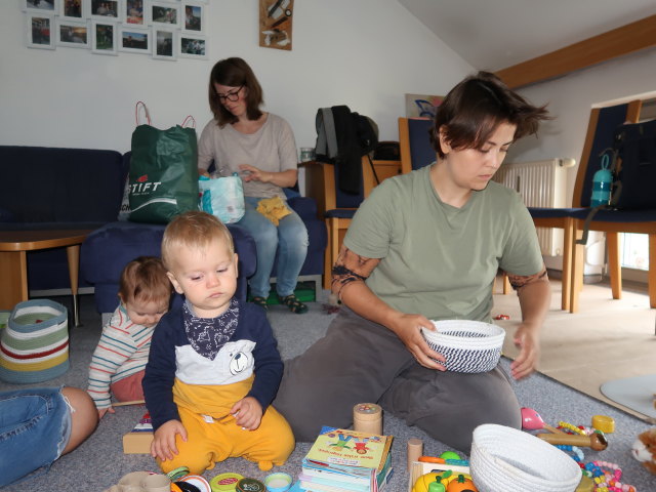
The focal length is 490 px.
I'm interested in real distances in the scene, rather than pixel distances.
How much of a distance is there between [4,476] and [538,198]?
133 inches

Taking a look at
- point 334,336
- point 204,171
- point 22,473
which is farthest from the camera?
point 204,171

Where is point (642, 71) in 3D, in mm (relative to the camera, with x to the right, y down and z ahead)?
(1838, -1023, 2857)

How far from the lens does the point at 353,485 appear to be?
81 centimetres

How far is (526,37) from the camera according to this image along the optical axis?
132 inches

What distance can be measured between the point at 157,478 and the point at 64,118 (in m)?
2.91

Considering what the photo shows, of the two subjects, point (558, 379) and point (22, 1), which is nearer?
point (558, 379)

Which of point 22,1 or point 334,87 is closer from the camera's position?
point 22,1

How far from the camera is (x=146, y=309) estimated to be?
130 centimetres

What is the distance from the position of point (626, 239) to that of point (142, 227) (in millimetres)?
3198

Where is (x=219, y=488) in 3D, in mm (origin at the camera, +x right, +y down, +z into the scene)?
(-194, 435, 875)

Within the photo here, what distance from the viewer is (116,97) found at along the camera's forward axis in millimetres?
3156

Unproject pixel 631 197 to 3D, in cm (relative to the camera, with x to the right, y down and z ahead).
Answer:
(134, -21, 216)

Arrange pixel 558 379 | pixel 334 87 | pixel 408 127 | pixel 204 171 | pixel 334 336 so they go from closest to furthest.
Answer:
pixel 334 336, pixel 558 379, pixel 204 171, pixel 408 127, pixel 334 87

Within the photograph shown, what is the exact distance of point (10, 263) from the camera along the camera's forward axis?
1.79 meters

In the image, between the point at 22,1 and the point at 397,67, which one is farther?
the point at 397,67

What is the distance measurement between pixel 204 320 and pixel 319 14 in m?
3.15

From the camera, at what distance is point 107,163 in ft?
9.25

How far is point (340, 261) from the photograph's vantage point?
118 centimetres

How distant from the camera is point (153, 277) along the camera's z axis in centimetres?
130

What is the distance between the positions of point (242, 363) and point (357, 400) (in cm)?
28

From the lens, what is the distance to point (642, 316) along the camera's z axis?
7.72ft

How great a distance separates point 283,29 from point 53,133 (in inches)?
65.8
